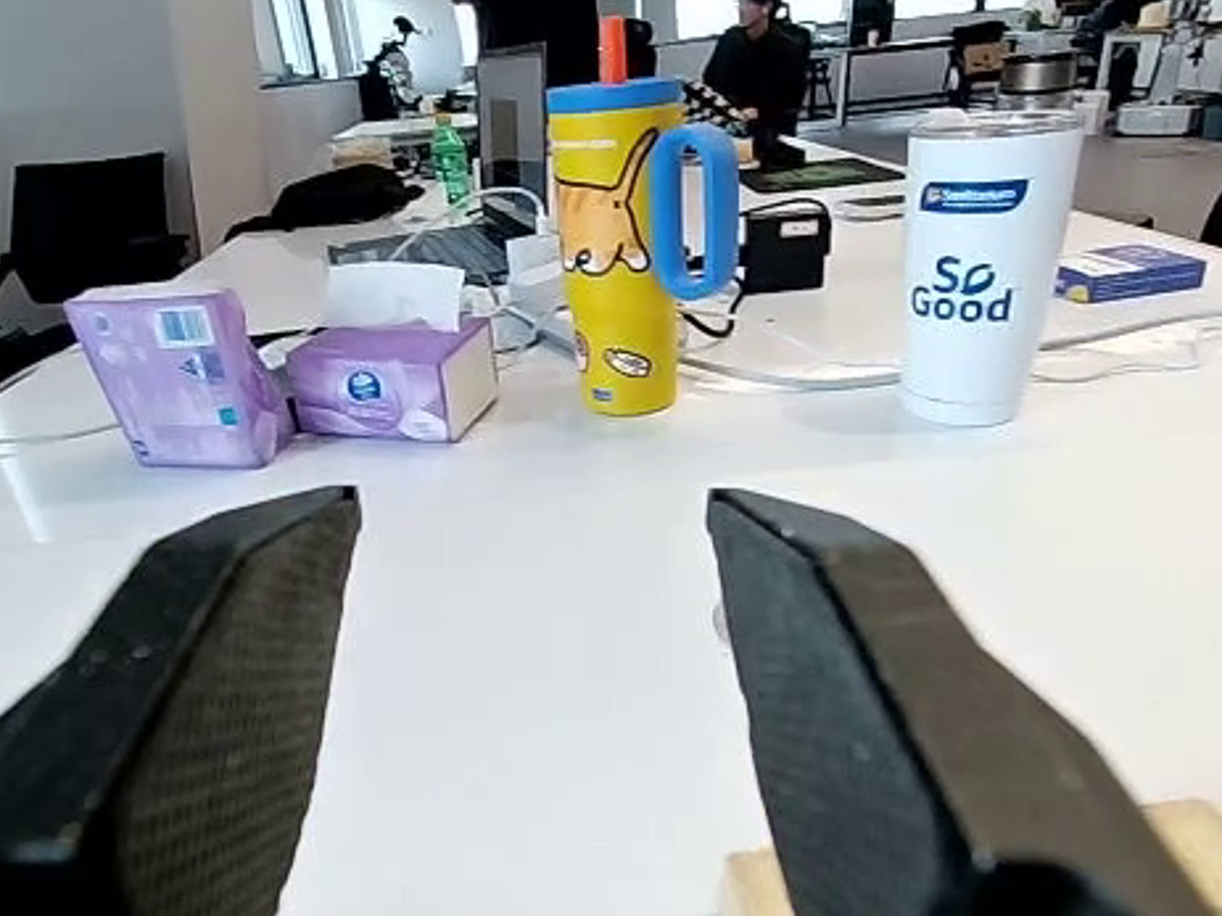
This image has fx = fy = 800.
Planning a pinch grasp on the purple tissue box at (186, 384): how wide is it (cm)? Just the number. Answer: 10.2
